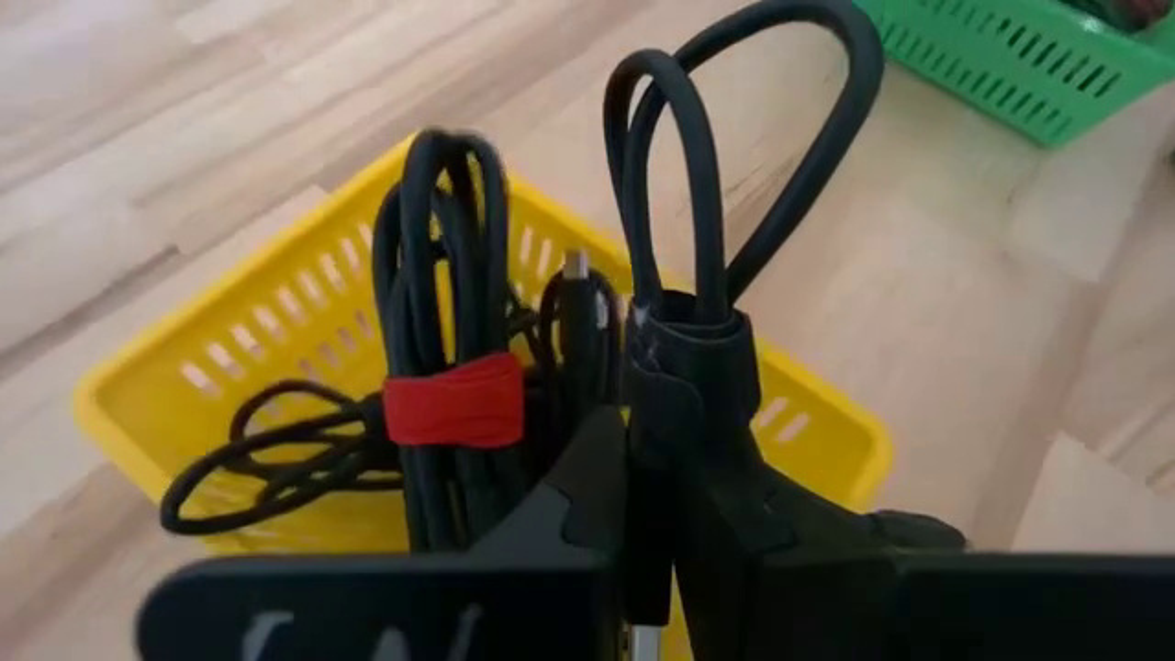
Teleop here, how wide is the red strap near 450,399 so I can set the jaws?
-> 16 mm
What distance separates the red strap near 450,399 from the camera?
A) 55 mm B) 118 mm
-> B
How far does the red strap near 450,399 extend at its longest?
A) 9 mm B) 16 mm C) 28 mm
-> C
